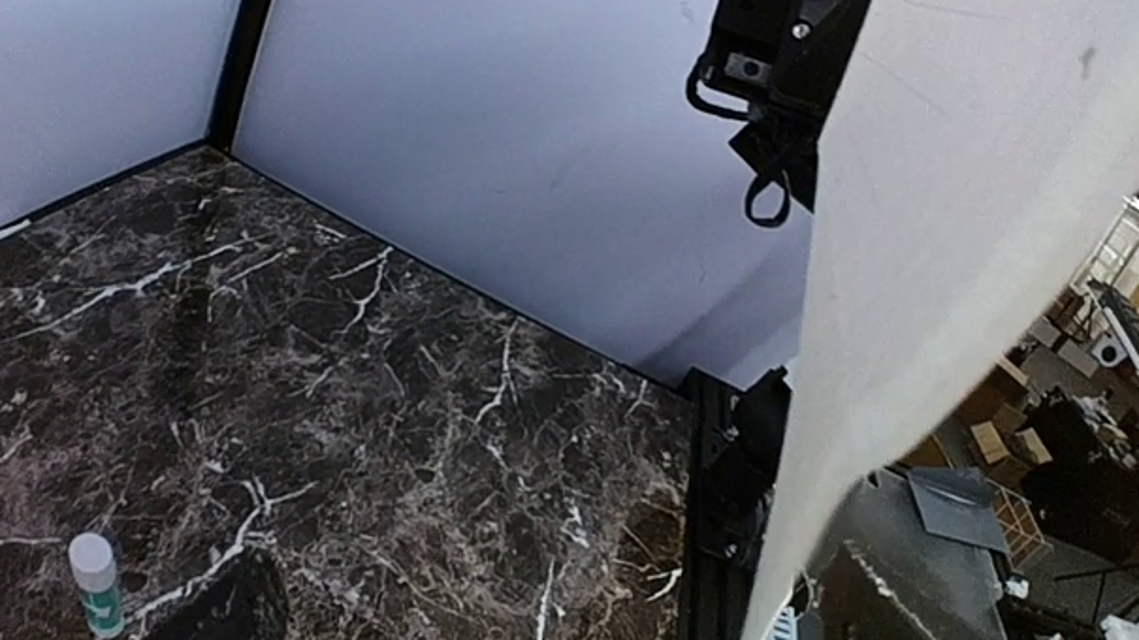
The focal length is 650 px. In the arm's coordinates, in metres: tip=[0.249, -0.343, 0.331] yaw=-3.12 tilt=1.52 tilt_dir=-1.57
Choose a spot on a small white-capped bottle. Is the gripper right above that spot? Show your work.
Small white-capped bottle: pixel (91, 554)
Going straight down, the gripper lands: below the picture
Error right in the picture: about -0.147 m
Error up in the picture: about 0.088 m
Picture right, in the arm's axes = (cos(yaw), sin(yaw)) = (cos(-3.12), sin(-3.12)) = (-1.000, -0.022)
Picture up, in the arm's axes = (-sin(yaw), cos(yaw)) = (0.022, -1.000)
Move = error right * picture right + error up * picture up = -0.147 * (-1.000, -0.022) + 0.088 * (0.022, -1.000) = (0.149, -0.085) m
New position = tip + move = (0.249, -0.343) + (0.149, -0.085) = (0.398, -0.428) m
Length of the move = sqrt(0.149^2 + (-0.085)^2) = 0.172 m
Lined up (within 0.02 m)? 0.172 >= 0.02, so no
